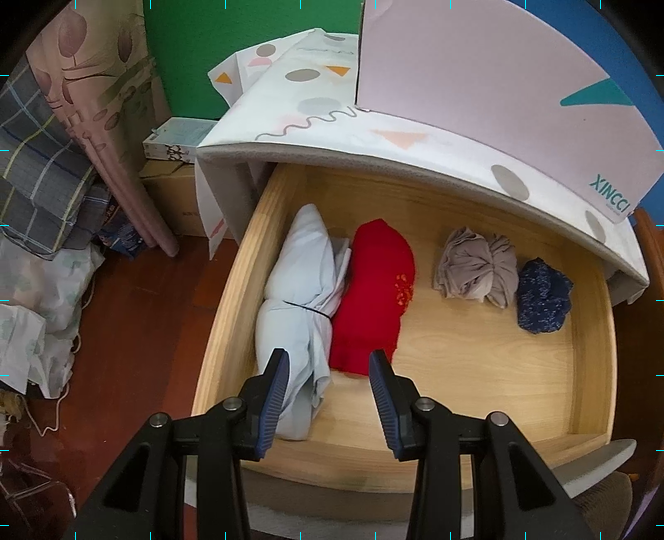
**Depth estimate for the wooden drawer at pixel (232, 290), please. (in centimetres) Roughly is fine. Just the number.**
16

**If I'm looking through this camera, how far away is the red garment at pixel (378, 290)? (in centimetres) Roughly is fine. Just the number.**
18

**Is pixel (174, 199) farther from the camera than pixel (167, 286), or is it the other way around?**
pixel (167, 286)

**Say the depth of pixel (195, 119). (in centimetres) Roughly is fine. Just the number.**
44

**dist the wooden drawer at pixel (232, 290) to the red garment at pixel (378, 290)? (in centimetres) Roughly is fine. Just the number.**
10

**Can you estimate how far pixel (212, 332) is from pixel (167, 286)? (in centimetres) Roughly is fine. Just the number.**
53

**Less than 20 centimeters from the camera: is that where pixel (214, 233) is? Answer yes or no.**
no

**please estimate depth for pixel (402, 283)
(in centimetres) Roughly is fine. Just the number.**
19

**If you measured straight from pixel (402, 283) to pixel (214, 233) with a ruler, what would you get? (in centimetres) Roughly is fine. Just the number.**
20

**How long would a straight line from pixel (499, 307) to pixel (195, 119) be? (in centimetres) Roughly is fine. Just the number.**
67

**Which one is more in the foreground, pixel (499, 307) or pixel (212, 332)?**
pixel (212, 332)

